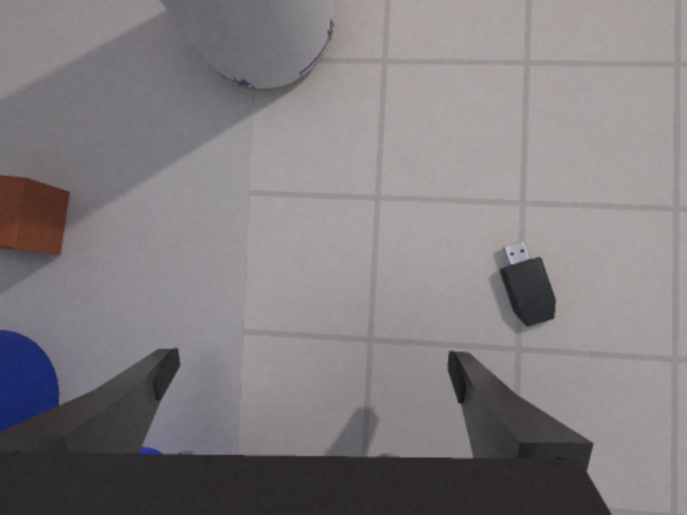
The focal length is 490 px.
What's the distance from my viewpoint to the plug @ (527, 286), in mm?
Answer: It's roughly 169 millimeters from the lens.
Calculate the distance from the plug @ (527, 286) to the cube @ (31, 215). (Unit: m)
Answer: Around 0.175 meters.
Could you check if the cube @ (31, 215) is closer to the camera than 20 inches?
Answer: Yes
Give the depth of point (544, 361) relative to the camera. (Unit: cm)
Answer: Depth: 17.2 centimeters.
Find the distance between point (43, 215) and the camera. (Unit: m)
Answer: 0.178 meters, roughly.
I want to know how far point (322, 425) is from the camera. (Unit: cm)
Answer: Around 17.7 centimeters.
